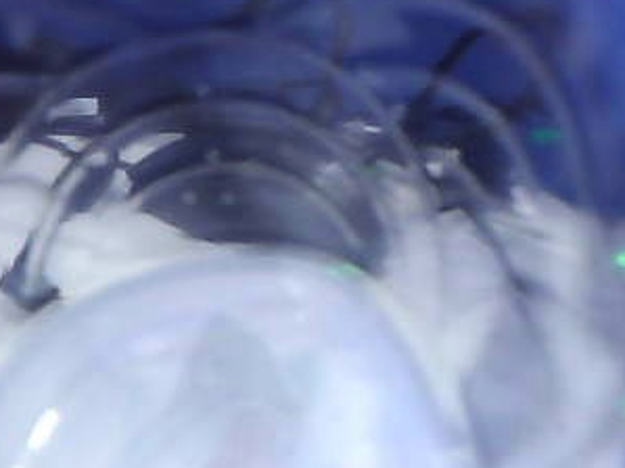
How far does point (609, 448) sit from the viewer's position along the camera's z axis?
0.927 feet

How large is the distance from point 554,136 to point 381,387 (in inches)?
7.28

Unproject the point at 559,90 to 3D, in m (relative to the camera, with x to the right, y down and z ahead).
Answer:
(0.104, -0.060, 0.407)

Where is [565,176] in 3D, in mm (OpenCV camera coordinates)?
(107, -24, 406)

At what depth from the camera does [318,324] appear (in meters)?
0.28

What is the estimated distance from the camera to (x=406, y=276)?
0.32m

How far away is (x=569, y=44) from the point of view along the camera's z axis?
400 mm

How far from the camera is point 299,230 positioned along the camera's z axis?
331mm

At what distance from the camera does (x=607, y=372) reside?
1.010 ft

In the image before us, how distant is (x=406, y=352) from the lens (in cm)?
28.4

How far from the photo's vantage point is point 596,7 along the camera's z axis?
394 mm

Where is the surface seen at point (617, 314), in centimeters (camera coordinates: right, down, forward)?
(11.3, 3.0, 34.8)

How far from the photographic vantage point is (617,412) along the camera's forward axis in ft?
0.97
